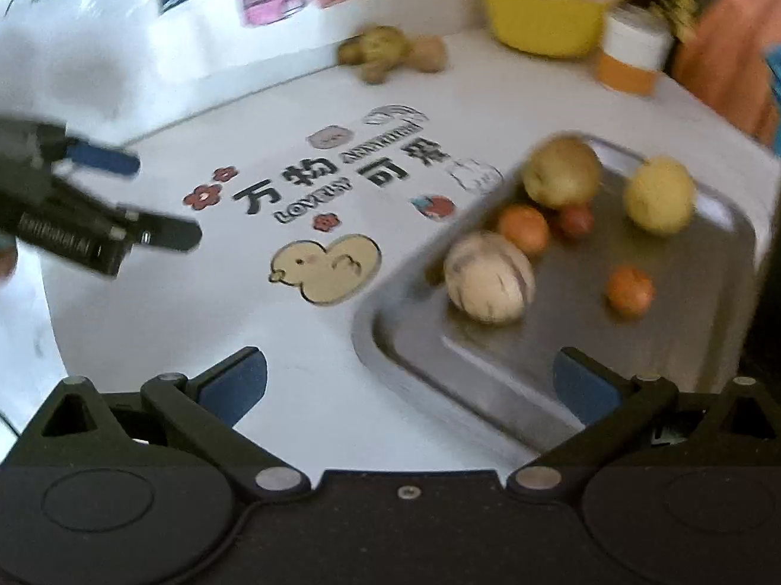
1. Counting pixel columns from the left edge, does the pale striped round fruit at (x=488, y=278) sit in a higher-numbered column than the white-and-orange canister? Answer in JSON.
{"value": "no"}
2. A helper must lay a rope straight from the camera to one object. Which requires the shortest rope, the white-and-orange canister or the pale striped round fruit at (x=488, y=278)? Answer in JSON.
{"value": "the pale striped round fruit"}
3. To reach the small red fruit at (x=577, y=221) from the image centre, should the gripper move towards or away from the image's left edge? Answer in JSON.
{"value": "away from"}
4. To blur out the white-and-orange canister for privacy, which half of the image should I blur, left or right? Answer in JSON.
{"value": "right"}
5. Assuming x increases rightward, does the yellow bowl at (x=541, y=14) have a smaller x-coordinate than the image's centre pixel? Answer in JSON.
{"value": "no"}
